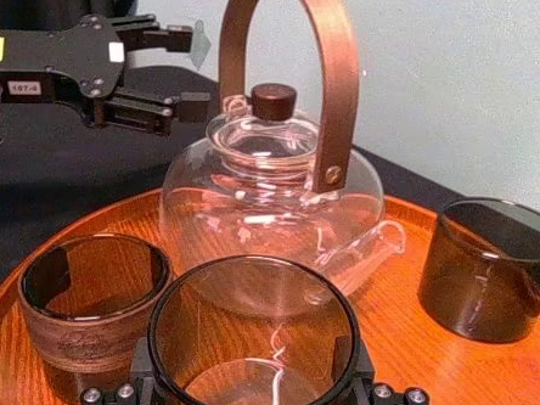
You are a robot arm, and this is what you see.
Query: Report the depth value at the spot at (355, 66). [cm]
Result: Maybe 22.9 cm.
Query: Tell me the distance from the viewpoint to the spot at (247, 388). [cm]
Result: I'd say 19.1 cm.
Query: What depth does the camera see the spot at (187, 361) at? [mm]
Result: It's 185 mm away.
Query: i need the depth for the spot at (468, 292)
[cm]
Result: Roughly 27.5 cm from the viewpoint.
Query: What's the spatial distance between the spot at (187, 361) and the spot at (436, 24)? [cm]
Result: approx 39.0 cm
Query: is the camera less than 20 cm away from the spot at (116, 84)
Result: no
